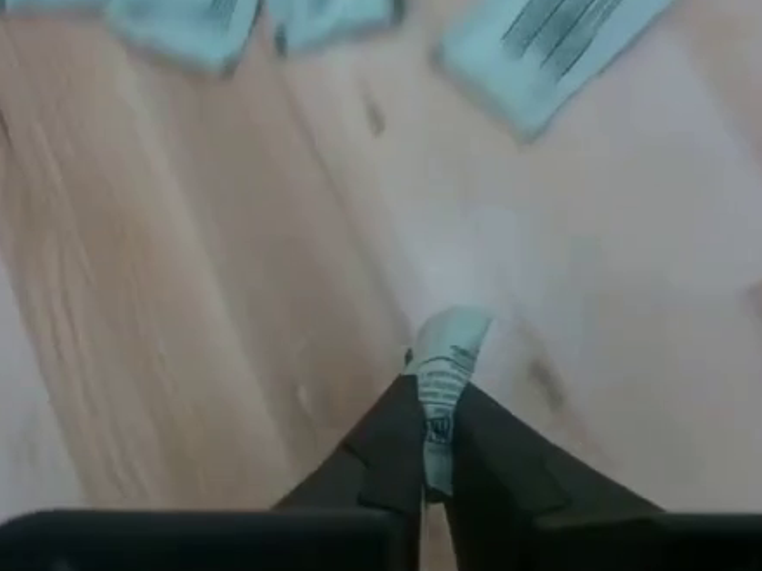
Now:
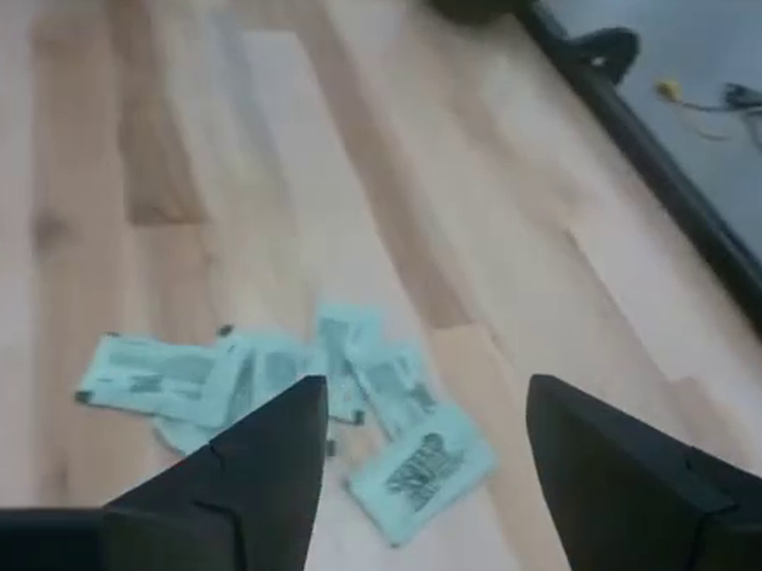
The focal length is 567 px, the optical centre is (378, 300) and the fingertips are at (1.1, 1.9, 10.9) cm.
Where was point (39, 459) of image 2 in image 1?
out of view
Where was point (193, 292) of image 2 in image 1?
out of view
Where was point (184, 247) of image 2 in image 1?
out of view
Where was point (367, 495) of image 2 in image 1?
[475, 63]
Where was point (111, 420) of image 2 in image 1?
[50, 32]
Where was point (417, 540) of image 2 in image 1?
[560, 124]
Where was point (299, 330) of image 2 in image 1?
out of view
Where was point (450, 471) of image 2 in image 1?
[611, 2]
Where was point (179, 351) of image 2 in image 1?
out of view
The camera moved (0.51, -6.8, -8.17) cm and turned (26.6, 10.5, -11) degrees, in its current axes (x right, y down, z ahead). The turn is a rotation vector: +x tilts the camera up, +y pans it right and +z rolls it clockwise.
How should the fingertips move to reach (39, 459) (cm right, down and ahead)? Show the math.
Match in image 1: out of view, so can't triangulate
Estimated depth ~ 21.3 cm
Right of the camera ~ -12.9 cm
Down from the camera ~ 6.0 cm
From the fingertips = (right, down, depth) - fingertips = (-12.9, 6.0, 21.3) - (1.1, 1.9, 10.9) = (-14.0, 4.1, 10.4) cm
If I closed now, would that point be between the fingertips? no
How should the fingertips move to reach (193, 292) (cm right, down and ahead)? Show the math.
Match in image 1: out of view, so can't triangulate
Estimated depth ~ 27.4 cm
Right of the camera = (x - centre x) * depth / focal length = (193 - 378) * 27.4 / 567 = -8.9 cm
Down from the camera = (y - centre y) * depth / focal length = (292 - 300) * 27.4 / 567 = -0.4 cm
From the fingertips = (right, down, depth) - fingertips = (-8.9, -0.4, 27.4) - (1.1, 1.9, 10.9) = (-10.0, -2.3, 16.5) cm
If I closed now, would that point be between the fingertips? no
